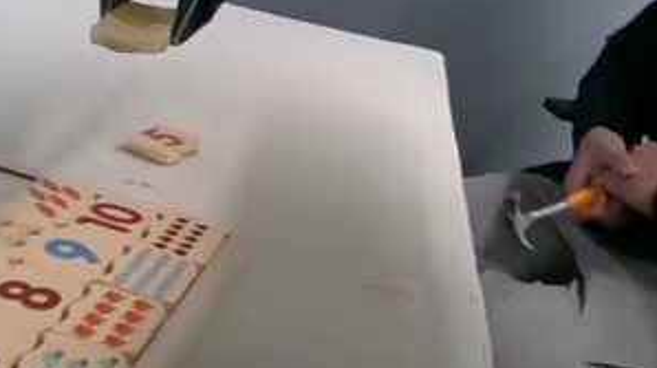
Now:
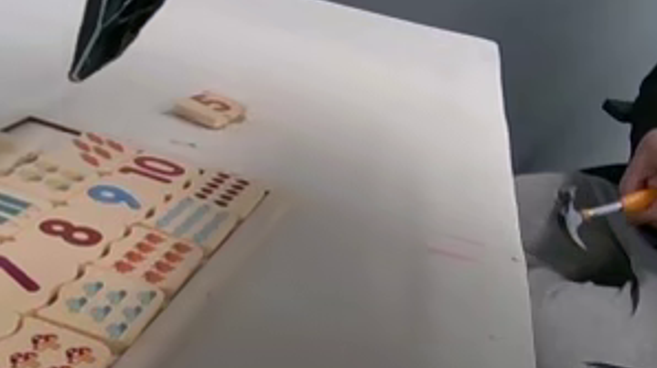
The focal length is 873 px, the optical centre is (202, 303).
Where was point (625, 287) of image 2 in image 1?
[571, 285]
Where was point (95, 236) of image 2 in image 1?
[54, 298]
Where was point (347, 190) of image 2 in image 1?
[303, 227]
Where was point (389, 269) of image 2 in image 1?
[349, 314]
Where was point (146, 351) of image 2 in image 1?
out of view
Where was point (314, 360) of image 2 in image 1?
out of view
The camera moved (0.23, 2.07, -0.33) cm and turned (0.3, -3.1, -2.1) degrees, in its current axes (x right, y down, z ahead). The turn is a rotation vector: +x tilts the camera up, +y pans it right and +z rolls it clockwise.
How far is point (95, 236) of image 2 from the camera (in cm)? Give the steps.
Match in image 1: (54, 298)
Lens distortion: small
With the camera's turn undone = (54, 298) rotated by (-0.3, 3.1, 2.1) degrees = (102, 298)
Disparity in y = 298 - 236 = 62 px
Pixels from centre = 298 - 303 = -5 px
Depth = (focal length × move down - pixels from centre × move ahead) / disparity = (873 × 2.07 - (-5) × (-0.33)) / 62 = (1807.11 - 1.65) / 62 = 1805.46 / 62 = 29.1 cm
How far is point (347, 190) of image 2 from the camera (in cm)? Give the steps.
Match in image 1: (303, 227)
Lens distortion: small
With the camera's turn undone = (303, 227) rotated by (-0.3, 3.1, 2.1) degrees = (354, 236)
Disparity in y = 236 - 190 = 46 px
Pixels from centre = 236 - 303 = -67 px
Depth = (focal length × move down - pixels from centre × move ahead) / disparity = (873 × 2.07 - (-67) × (-0.33)) / 46 = (1807.11 - 22.11) / 46 = 1785 / 46 = 38.8 cm
